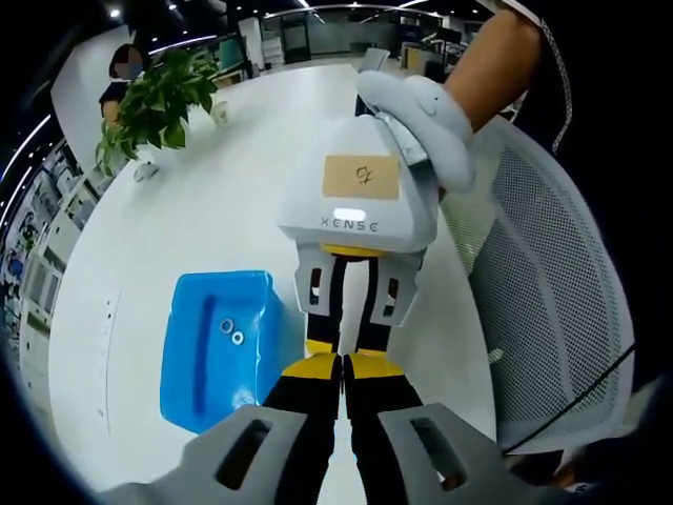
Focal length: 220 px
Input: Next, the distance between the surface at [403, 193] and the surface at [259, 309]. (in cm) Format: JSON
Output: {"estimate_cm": 21.7}
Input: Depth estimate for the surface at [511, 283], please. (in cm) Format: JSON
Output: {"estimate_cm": 23.3}
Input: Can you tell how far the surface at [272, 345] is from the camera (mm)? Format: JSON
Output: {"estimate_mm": 197}
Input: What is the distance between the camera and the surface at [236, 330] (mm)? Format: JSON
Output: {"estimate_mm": 220}
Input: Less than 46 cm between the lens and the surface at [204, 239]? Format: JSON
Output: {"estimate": true}
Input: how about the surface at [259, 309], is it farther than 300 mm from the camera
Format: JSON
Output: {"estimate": false}
